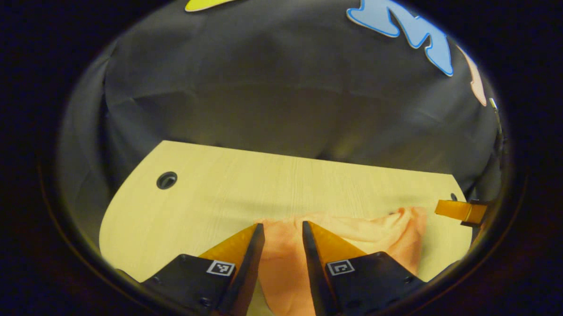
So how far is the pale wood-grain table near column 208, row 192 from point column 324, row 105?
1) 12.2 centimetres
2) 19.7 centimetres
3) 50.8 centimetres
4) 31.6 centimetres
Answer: 4) 31.6 centimetres
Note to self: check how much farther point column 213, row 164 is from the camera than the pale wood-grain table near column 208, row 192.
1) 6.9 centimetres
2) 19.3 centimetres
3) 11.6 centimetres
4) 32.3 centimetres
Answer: 1) 6.9 centimetres
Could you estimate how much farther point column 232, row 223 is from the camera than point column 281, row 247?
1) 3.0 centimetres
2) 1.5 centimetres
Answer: 1) 3.0 centimetres
